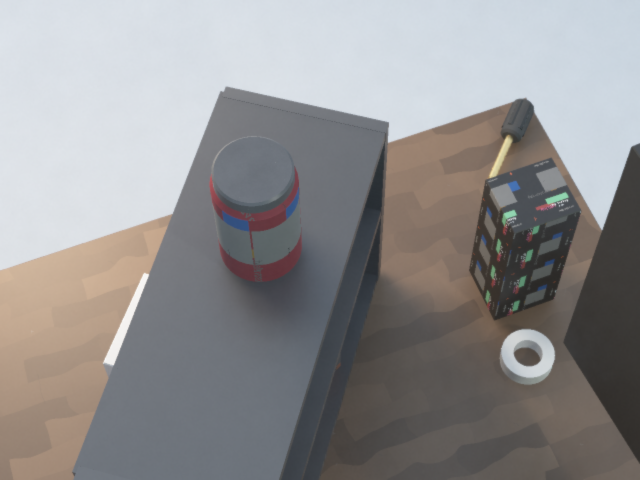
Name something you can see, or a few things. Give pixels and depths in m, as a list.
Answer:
- jar (256, 208): 1.044 m

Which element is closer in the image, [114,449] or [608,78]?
[114,449]

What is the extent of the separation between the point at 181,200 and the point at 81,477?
0.900 ft

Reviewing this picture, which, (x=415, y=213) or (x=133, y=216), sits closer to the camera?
(x=415, y=213)

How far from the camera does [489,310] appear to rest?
57.76 inches

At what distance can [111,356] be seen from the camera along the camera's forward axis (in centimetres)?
140.0

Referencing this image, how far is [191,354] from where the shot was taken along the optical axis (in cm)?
112.0

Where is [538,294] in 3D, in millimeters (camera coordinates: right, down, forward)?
(243, 61, 1446)

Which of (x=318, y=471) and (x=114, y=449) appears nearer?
(x=114, y=449)

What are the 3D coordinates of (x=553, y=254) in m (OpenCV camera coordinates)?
(0.246, 0.015, 1.370)

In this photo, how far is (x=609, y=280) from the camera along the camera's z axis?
115.6cm

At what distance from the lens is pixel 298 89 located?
8.198ft

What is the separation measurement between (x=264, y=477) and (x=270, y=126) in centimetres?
34.8

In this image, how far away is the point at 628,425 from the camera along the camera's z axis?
1.248 m

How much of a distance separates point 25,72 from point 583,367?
5.096 ft

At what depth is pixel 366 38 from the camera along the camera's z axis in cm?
255.8

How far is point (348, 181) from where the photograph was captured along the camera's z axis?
1205 mm

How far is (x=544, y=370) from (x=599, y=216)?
99.0cm
